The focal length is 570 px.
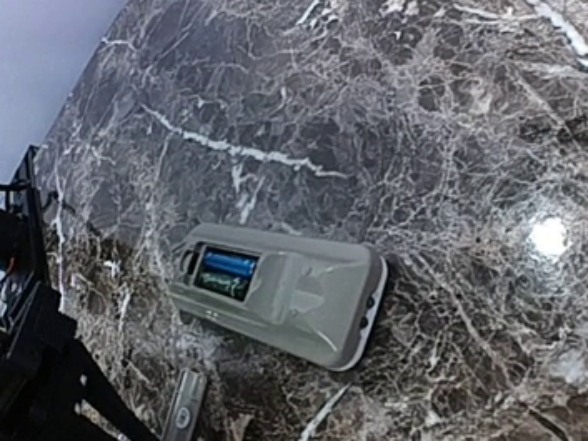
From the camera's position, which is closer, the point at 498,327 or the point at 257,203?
the point at 498,327

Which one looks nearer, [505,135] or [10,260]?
[505,135]

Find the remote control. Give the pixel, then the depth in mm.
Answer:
[284,292], 230 mm

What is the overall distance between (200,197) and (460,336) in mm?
203

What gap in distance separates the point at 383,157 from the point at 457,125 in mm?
38

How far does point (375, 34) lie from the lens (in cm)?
28.5

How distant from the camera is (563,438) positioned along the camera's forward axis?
0.151 metres

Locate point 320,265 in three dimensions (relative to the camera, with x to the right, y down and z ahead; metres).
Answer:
(0.010, 0.018, 0.224)

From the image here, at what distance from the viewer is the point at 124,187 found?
0.443 metres

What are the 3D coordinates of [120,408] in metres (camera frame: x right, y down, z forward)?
(-0.085, 0.093, 0.263)

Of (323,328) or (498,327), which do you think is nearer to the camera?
(498,327)

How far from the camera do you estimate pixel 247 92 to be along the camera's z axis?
35.8 cm

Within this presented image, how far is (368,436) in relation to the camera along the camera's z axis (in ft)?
0.658

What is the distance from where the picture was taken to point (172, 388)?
11.75 inches

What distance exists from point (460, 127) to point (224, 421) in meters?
0.171

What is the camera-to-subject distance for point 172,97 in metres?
0.439

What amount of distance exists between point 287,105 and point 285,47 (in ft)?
0.160

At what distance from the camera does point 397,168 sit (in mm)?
242
